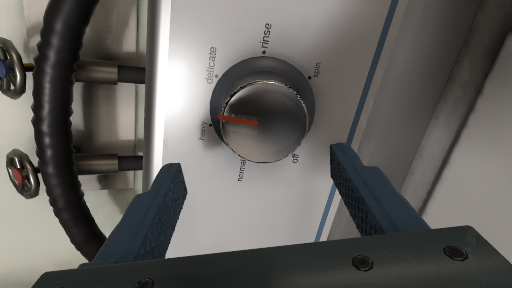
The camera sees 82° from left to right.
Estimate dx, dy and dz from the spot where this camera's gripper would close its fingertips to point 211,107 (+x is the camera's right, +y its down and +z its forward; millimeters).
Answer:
(-29, -37, 26)

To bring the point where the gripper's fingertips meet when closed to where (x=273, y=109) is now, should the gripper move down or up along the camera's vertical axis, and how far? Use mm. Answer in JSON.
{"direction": "up", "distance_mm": 33}

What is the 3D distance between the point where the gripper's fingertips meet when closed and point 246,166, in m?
0.05

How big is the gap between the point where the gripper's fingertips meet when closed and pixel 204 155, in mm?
58

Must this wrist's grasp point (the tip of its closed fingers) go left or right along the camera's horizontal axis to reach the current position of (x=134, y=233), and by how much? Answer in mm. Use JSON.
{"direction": "left", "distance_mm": 44}

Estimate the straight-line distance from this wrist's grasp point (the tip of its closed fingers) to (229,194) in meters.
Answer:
0.07

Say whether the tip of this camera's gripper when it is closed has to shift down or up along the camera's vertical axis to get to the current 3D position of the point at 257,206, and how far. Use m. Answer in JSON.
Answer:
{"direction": "down", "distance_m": 0.034}

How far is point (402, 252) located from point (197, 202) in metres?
0.17

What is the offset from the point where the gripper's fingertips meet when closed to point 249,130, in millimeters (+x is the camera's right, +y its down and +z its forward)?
(-4, -22, 6)

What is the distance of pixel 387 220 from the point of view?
3.84 inches

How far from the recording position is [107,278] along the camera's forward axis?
72 millimetres

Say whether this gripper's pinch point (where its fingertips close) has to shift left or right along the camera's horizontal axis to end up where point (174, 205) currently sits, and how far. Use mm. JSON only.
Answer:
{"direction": "left", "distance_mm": 40}

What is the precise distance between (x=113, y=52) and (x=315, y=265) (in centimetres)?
32.8

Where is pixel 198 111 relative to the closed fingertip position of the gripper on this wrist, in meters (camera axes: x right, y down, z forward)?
(-0.038, -0.035, 0.032)

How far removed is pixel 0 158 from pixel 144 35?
0.687ft

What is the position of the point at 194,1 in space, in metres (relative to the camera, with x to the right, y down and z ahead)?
(-0.035, -0.082, 0.169)

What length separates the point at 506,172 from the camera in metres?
0.16

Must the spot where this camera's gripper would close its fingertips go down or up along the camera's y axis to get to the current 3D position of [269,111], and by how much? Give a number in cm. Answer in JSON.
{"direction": "up", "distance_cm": 3.2}

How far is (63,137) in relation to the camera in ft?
0.89

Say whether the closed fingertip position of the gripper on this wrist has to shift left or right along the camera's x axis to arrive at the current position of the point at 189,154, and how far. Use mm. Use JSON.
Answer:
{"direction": "left", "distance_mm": 47}
